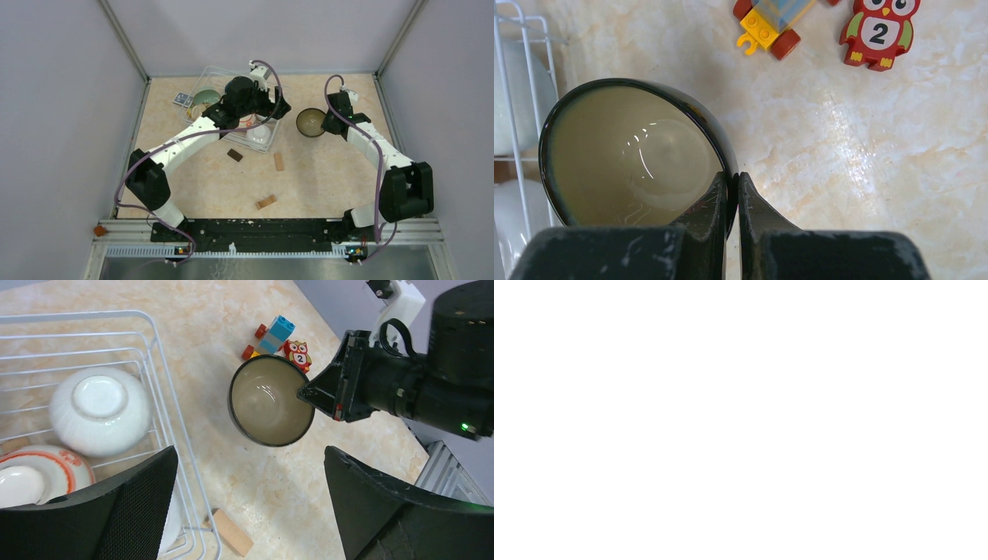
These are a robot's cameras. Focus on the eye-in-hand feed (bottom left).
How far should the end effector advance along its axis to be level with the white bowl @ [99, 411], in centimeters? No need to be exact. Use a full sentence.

The approach depth from the fingertips to the white bowl @ [99, 411] is about 10 centimeters.

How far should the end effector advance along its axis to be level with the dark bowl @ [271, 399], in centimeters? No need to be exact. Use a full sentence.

The approach depth from the fingertips to the dark bowl @ [271, 399] is about 19 centimeters.

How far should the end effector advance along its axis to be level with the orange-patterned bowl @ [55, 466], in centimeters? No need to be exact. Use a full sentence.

The approach depth from the fingertips to the orange-patterned bowl @ [55, 466] is about 5 centimeters.

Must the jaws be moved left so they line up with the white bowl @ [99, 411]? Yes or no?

yes

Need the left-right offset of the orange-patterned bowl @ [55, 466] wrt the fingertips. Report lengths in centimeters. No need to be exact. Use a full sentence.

Centering the tool tip on the orange-patterned bowl @ [55, 466] calls for a sideways translation of 21 centimeters left.

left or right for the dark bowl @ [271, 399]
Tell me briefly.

The dark bowl @ [271, 399] lies to the gripper's right.

